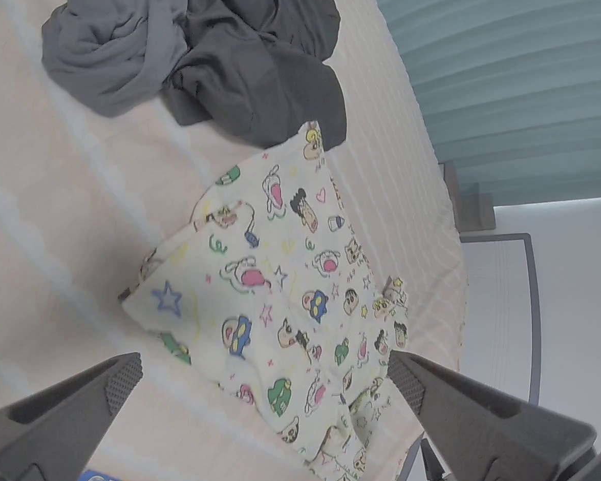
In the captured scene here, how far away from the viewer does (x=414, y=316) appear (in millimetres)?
752

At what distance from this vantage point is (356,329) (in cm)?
46.2

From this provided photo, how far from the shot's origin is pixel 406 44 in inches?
46.16

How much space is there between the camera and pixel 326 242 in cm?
39.8

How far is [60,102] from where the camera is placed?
0.134 m

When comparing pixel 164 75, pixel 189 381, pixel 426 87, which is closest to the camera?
pixel 164 75

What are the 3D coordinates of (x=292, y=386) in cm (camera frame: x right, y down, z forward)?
(-0.7, 18.6, 31.7)

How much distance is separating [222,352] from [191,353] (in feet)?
0.090

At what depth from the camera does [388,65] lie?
79.5cm

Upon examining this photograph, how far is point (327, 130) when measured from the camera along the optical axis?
36.5 cm

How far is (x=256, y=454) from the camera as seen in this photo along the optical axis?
0.275 meters

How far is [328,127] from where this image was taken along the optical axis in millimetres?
362

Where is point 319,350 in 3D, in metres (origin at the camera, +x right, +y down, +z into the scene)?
(0.029, 0.160, 0.375)

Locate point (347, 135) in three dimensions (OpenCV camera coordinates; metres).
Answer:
(0.093, -0.197, 0.482)

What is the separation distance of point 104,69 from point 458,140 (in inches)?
70.76

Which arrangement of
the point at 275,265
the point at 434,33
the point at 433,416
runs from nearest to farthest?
the point at 433,416
the point at 275,265
the point at 434,33

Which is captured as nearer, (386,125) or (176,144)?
(176,144)

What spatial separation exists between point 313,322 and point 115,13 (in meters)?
0.399

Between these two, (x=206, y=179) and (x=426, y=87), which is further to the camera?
(x=426, y=87)

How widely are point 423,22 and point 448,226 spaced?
1030 millimetres

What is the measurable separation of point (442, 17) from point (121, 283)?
5.387ft

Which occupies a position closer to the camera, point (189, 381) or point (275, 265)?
point (189, 381)

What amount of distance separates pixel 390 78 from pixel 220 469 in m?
1.042
